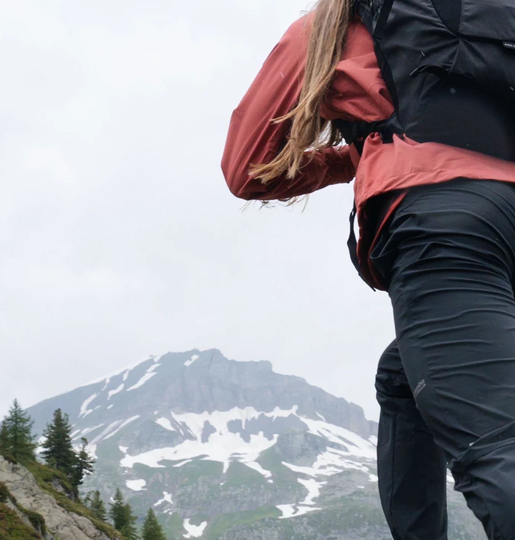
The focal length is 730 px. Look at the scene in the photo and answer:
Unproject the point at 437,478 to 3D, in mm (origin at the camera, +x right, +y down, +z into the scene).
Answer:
(720, 834, 2841)

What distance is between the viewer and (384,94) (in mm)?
2627

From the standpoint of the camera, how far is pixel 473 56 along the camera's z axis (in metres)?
2.39

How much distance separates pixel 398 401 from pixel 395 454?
0.71 feet

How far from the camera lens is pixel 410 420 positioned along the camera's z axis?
9.44ft

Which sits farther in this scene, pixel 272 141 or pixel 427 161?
pixel 272 141

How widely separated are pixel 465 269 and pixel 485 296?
0.10m

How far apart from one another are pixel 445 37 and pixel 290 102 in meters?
0.65

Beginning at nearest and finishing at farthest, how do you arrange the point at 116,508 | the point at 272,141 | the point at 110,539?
the point at 272,141 → the point at 110,539 → the point at 116,508

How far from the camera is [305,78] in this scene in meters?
2.74

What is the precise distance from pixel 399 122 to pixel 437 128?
153 millimetres

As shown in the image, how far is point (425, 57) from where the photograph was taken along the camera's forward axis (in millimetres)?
2455

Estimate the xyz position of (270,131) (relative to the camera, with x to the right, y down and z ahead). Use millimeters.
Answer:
(52, -532, 2872)

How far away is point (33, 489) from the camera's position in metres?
48.0

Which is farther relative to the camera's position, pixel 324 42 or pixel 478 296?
pixel 324 42

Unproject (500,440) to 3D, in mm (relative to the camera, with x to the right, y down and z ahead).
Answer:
(701, 491, 2039)

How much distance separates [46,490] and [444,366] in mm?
54173

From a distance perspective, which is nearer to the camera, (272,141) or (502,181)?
(502,181)

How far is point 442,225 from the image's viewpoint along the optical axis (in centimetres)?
225

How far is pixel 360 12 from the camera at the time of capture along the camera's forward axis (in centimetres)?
276

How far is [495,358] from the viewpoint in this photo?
2.15m

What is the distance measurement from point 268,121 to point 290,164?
0.20 m

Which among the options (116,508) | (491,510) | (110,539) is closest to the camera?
(491,510)
